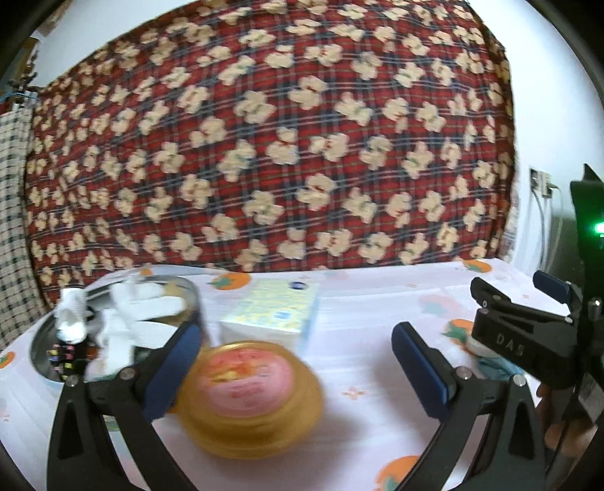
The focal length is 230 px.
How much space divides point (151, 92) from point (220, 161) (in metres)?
0.286

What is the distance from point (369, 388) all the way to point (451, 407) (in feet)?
0.553

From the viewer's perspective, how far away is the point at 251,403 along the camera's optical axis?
0.134 m

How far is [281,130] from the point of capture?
15.71 inches

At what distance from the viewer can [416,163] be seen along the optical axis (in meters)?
0.421

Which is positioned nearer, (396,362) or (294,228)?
(396,362)

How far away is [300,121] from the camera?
394mm

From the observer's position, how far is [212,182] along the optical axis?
1.418ft

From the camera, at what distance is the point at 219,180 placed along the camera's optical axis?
16.98 inches

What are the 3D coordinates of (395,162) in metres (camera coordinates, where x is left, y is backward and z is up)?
(-0.211, -0.424, 0.202)

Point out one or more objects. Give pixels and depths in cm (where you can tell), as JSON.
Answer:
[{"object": "yellow lidded tub", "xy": [249, 385], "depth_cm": 15.0}, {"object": "tissue pack", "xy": [272, 314], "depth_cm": 24.4}, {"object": "round metal tin", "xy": [42, 340]}]

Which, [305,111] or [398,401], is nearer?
[398,401]

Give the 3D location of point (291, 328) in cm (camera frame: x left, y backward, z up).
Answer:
(0.4, -22.2, -7.0)

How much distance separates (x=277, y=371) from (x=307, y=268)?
36.4cm

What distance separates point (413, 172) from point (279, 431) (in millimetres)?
506

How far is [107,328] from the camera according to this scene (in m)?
0.179

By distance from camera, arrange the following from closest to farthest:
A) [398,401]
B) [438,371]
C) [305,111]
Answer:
[438,371] → [398,401] → [305,111]

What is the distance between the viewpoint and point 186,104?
0.370 m
